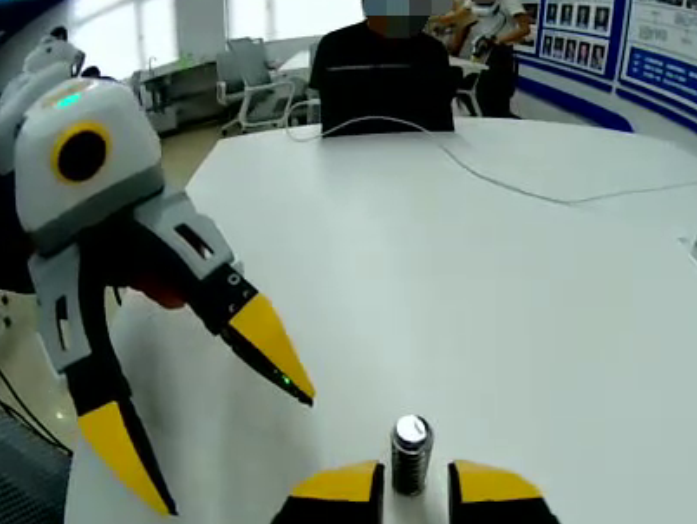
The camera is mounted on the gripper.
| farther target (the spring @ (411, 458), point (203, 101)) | point (203, 101) |
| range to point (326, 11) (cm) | 366 |
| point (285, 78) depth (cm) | 190 |
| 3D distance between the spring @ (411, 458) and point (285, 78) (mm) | 2147 |
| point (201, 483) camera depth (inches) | 6 |
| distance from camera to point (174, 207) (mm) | 167 |
